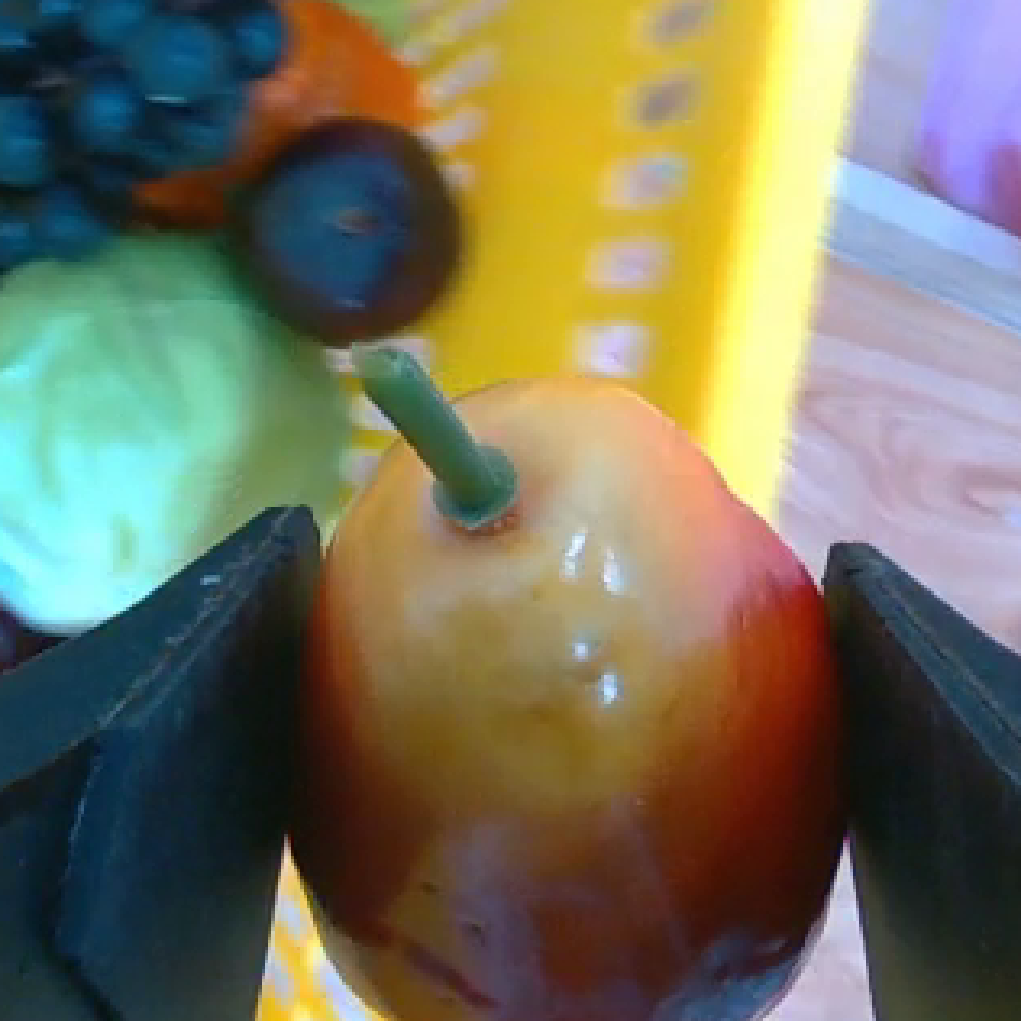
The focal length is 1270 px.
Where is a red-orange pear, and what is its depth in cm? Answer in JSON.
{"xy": [570, 822], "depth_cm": 10.5}
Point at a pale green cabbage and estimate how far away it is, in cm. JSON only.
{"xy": [117, 411], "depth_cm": 26.1}
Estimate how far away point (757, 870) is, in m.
0.112
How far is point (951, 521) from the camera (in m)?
0.501
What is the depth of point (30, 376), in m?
0.262
